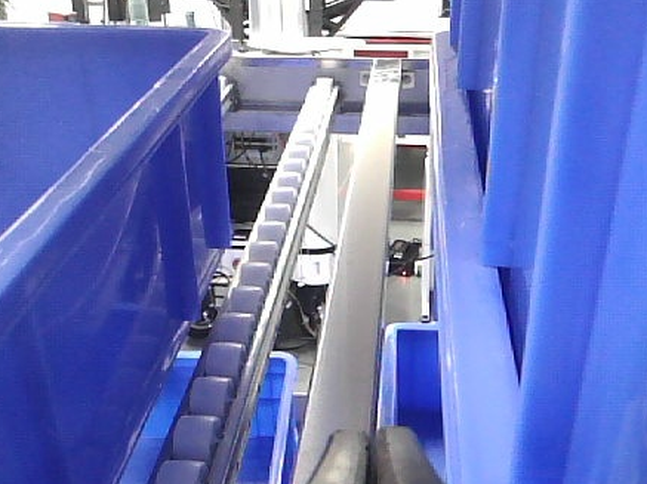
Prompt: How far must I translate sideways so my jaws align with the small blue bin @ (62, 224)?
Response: Should be 4.4 in to the left.

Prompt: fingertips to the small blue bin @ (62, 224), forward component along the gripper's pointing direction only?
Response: That'd be 6.5 in.

